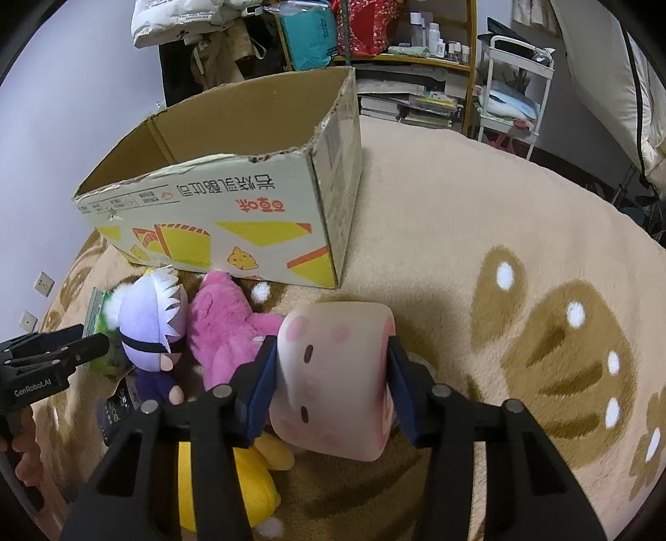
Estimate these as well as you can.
Question: quick q: the pink-spotted cushion at (333, 379) under 200 millimeters from the cam? True or false?
Answer: True

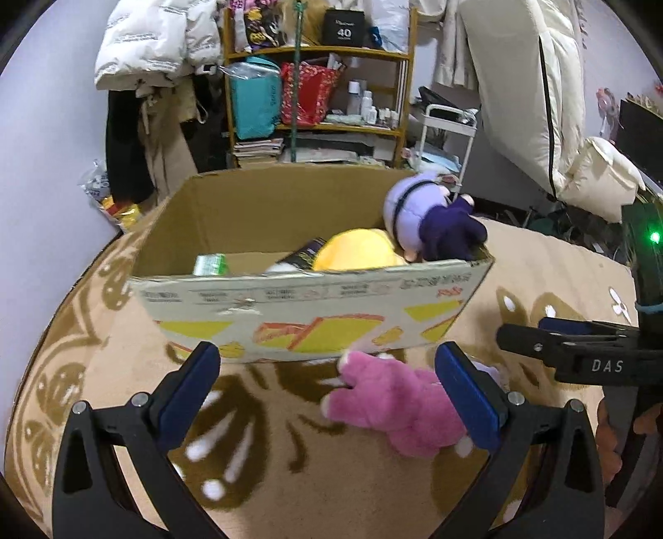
Question: quick q: the yellow plush at (356, 253) under 410 millimeters from the cam? True or false?
Answer: True

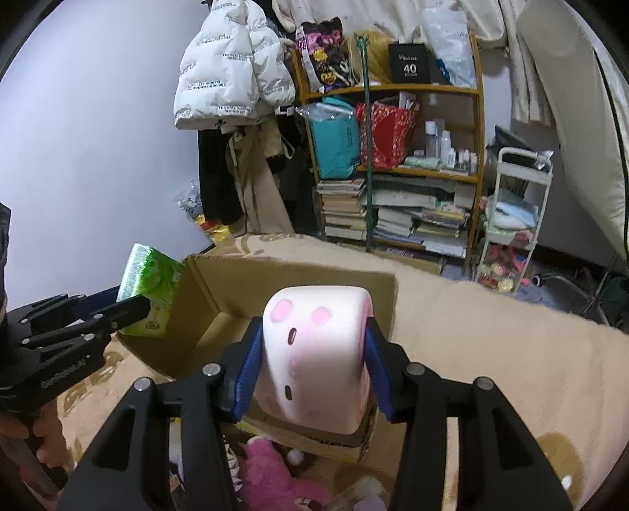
Question: quick q: the pink roll cushion at (315, 354) under 46 millimeters from the cam? True or false?
Answer: False

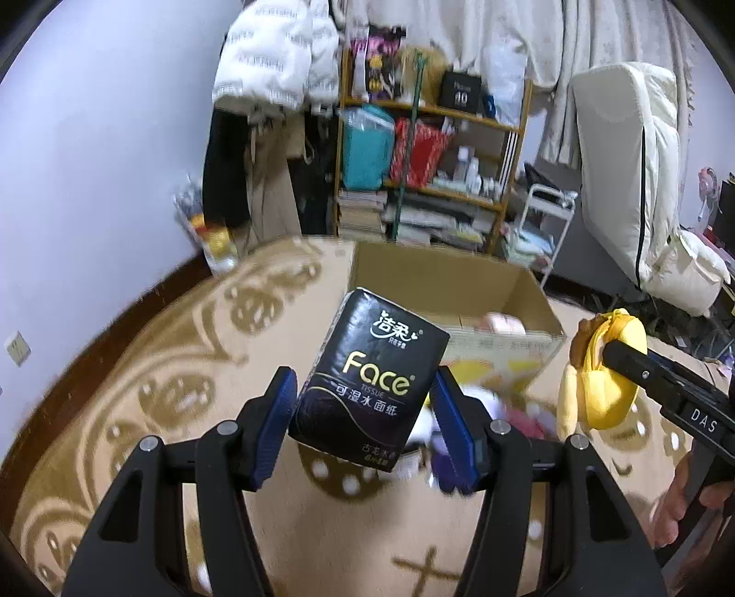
Question: quick q: the black Face tissue pack at (372, 384) under 70 millimeters from the cam? True or false?
Answer: False

